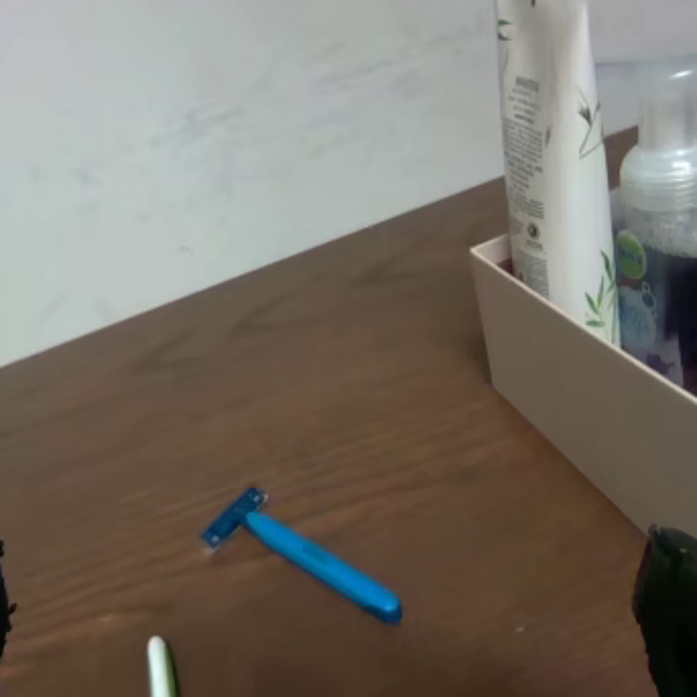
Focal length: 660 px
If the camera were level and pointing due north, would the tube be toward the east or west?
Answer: east
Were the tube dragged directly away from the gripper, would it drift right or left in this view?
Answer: right
